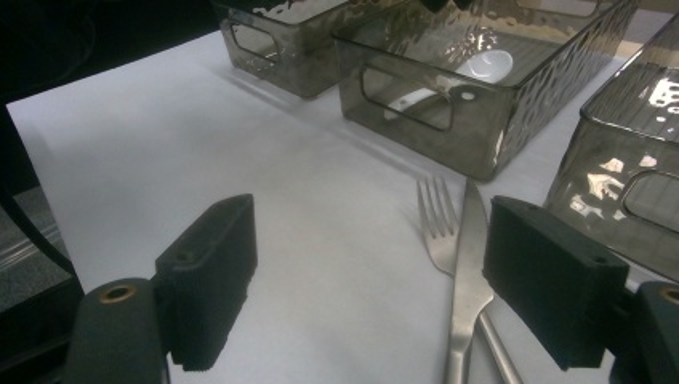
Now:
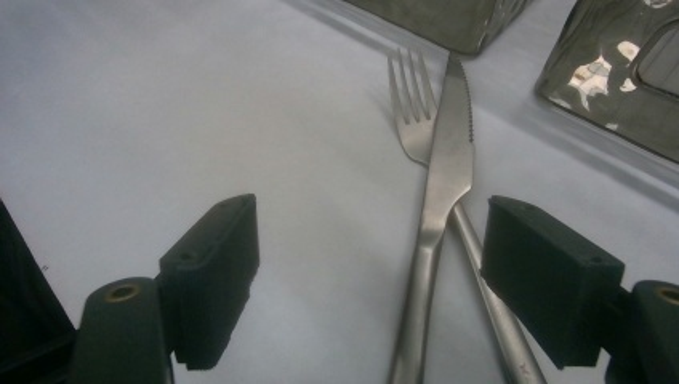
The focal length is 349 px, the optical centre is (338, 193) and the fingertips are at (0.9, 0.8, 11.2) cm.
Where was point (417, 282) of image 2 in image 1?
out of view
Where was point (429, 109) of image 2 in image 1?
[453, 226]
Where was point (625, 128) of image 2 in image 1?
[625, 249]
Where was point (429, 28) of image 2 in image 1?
[449, 157]
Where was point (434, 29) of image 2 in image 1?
[453, 158]
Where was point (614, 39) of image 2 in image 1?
[601, 178]
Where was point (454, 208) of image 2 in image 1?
[479, 317]
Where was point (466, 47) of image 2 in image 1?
[481, 174]
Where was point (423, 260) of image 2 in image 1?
[455, 363]
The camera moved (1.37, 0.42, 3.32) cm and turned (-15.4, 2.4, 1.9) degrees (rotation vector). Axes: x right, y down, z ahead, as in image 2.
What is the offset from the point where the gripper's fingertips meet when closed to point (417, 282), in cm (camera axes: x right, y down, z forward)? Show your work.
Same point in image 1: out of view, so can't triangulate
Depth ≈ 14.6 cm
Right of the camera = (x - centre x) * depth / focal length = (417 - 338) * 14.6 / 349 = 3.3 cm
Down from the camera = (y - centre y) * depth / focal length = (282 - 193) * 14.6 / 349 = 3.7 cm
Offset = (right, down, depth) - fingertips = (3.3, 3.7, 14.6) - (0.9, 0.8, 11.2) = (2.4, 2.9, 3.4) cm
Between the fingers? no
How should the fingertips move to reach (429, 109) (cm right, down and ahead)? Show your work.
Same point in image 1: (453, 226)
Lens distortion: small
Without the rotation = (453, 226) rotated by (15.4, -2.4, -1.9) degrees = (438, 128)
Parallax in y = 128 - 109 = 19 px
Pixels from centre = 128 - 193 = -65 px
Depth = (focal length * move down - pixels from centre * move ahead) / parallax = (349 * 0.42 - (-65) * 3.32) / 19 = (146.58 - (-215.8)) / 19 = 362.38 / 19 = 19.1 cm
Right of the camera = (x - centre x) * depth / focal length = (429 - 338) * 19.1 / 349 = 5.0 cm
Down from the camera = (y - centre y) * depth / focal length = (109 - 193) * 19.1 / 349 = -4.6 cm
Offset = (right, down, depth) - fingertips = (5.0, -4.6, 19.1) - (0.9, 0.8, 11.2) = (4.1, -5.4, 7.9) cm
Between the fingers? no
